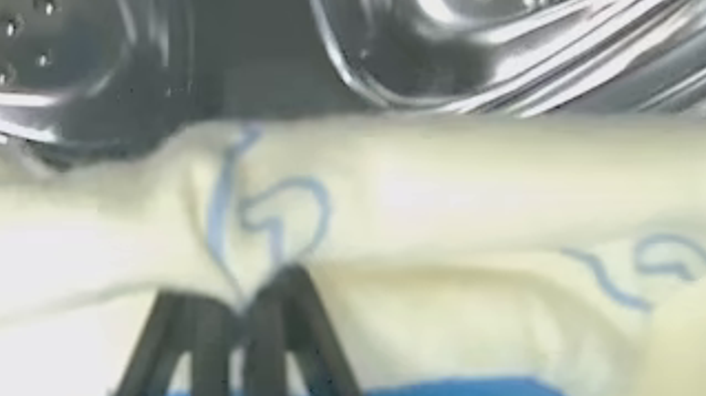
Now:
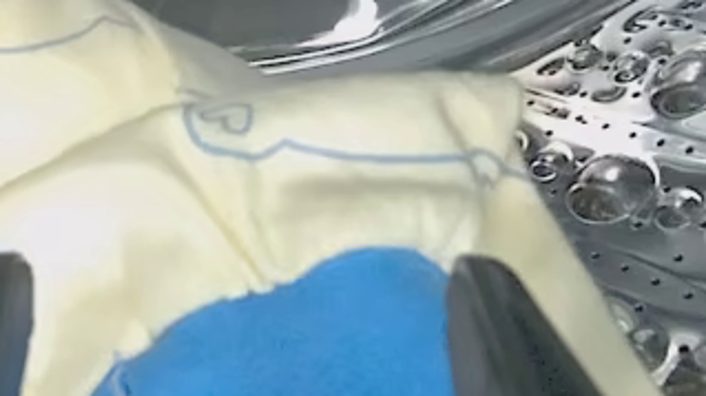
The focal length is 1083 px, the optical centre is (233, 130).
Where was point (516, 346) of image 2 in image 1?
on the gripper
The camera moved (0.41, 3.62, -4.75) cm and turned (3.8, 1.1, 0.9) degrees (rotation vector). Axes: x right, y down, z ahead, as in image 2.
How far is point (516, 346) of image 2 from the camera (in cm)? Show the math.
In image 1: it moves with the camera, so can't triangulate
Depth by eye ≈ 8.9 cm
